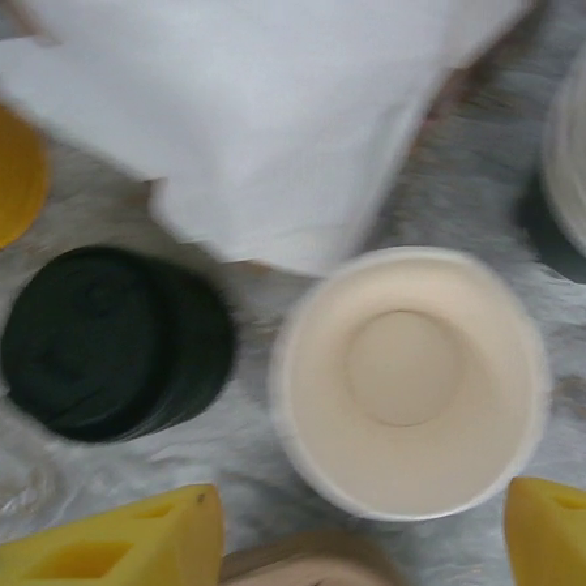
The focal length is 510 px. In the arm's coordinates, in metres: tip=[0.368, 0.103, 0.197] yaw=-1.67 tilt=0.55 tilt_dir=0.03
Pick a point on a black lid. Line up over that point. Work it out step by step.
Black lid: at (85, 349)
Where the gripper would land: (388, 415)
Error right in the picture: about -0.130 m
Error up in the picture: about 0.035 m
Picture right, in the arm's axes = (cos(yaw), sin(yaw)) = (cos(-1.67), sin(-1.67)) = (-0.099, -0.995)
Picture up, in the arm's axes = (-sin(yaw), cos(yaw)) = (0.995, -0.099)
Move = error right * picture right + error up * picture up = -0.130 * (-0.099, -0.995) + 0.035 * (0.995, -0.099) = (0.048, 0.126) m
Goal = tip + move = (0.368, 0.103) + (0.048, 0.126) = (0.416, 0.229) m
Distance to move = sqrt(0.048^2 + 0.126^2) = 0.135 m
Lined up before moving (within 0.02 m)? 0.135 >= 0.02, so no
